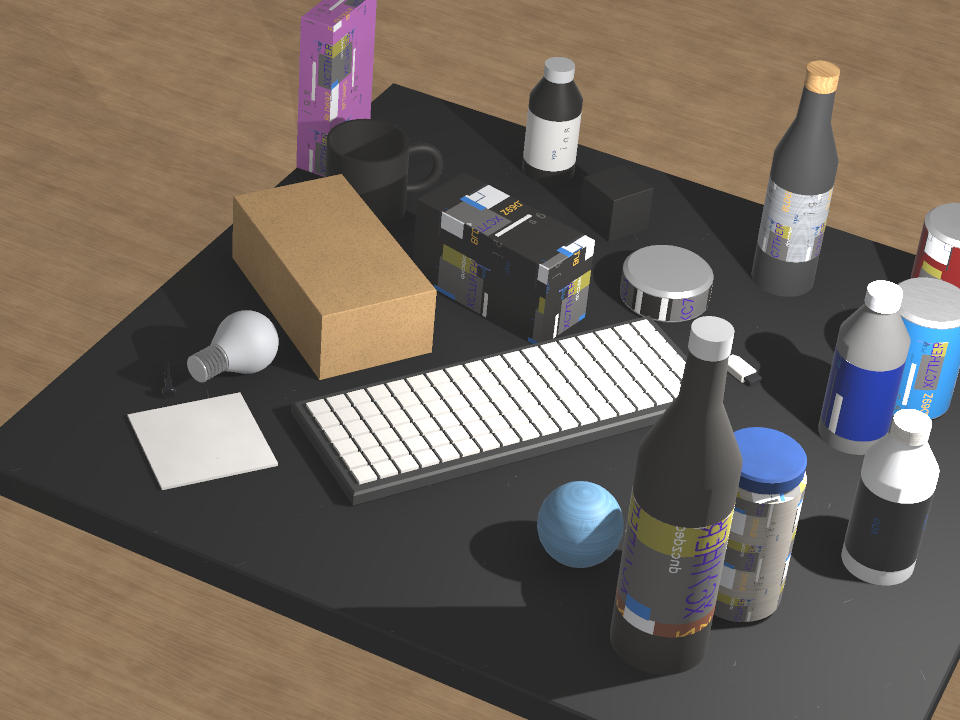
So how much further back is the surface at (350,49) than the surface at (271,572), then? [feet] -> 1.3
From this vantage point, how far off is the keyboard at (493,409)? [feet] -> 6.2
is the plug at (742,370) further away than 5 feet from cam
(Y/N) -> Y
